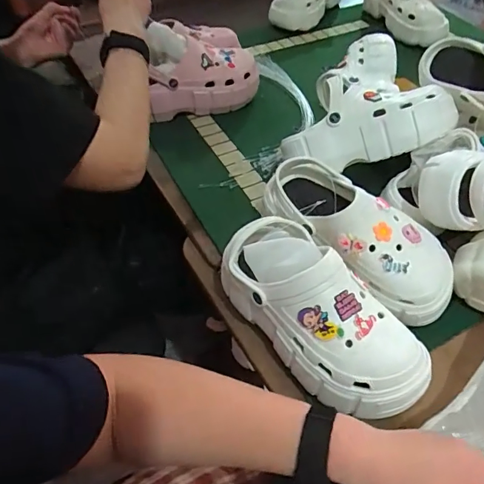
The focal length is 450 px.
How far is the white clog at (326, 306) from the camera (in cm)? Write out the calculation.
Edge pixels: (237, 230), (406, 410)
Physical size ≈ 26.8 cm
Size in pixels = sqrt((406 - 237)^2 + (410 - 230)^2) = 247 px
Depth = focal length * physical size / size in pixels = 450 * 26.8 / 247 = 48.8 cm
